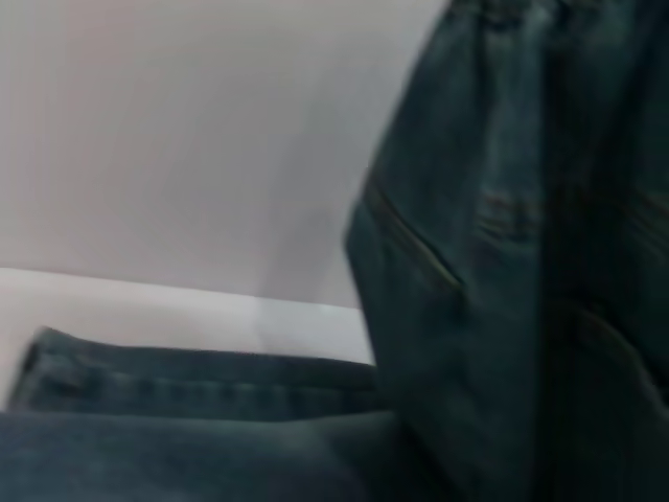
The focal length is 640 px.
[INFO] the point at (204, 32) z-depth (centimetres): 27
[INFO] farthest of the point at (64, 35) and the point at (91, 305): point at (91, 305)
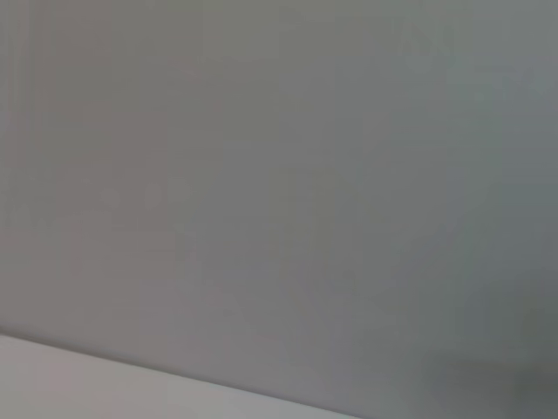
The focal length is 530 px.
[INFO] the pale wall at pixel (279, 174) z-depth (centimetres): 33
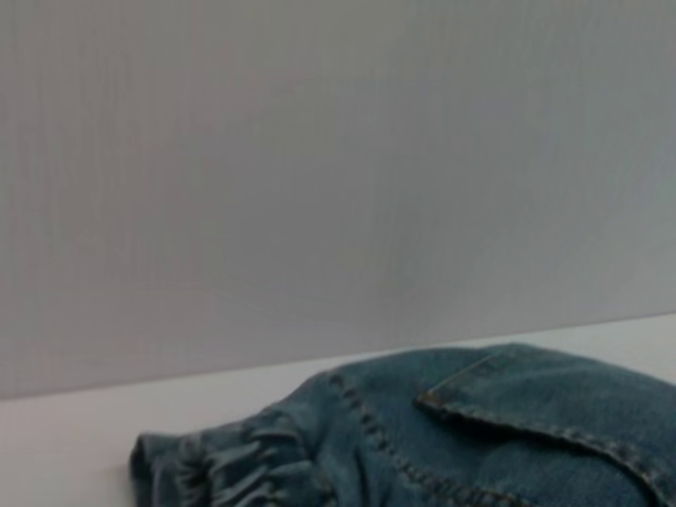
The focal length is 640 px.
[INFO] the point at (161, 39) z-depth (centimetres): 28
